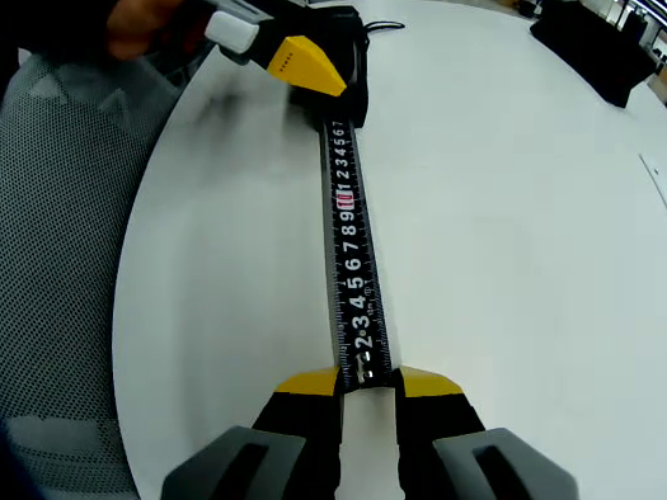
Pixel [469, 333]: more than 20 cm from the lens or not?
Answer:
no
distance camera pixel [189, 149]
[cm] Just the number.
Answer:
20.7
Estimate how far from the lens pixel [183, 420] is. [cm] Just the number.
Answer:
12.2
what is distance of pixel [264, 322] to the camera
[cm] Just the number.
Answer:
14.2
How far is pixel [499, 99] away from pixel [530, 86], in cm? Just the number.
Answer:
7.5
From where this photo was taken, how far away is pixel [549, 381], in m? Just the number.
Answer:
0.106
